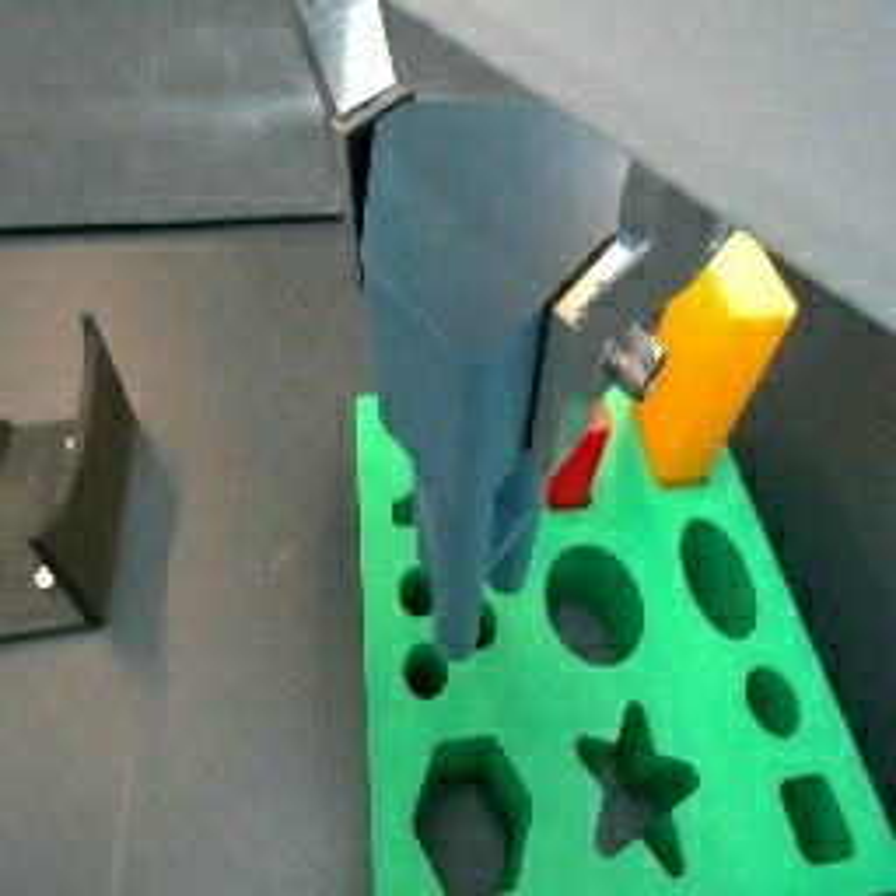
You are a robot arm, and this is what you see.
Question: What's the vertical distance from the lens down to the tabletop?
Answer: 31 centimetres

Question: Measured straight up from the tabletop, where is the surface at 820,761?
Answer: 5 centimetres

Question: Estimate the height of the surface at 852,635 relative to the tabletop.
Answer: 3 centimetres

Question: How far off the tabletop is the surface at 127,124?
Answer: 5 centimetres

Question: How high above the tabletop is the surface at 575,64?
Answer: 27 centimetres

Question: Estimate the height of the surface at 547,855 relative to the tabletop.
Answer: 5 centimetres

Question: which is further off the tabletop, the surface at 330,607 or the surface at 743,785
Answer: the surface at 743,785

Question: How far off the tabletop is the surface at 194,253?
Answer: 0 centimetres

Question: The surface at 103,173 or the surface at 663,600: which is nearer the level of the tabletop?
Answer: the surface at 103,173

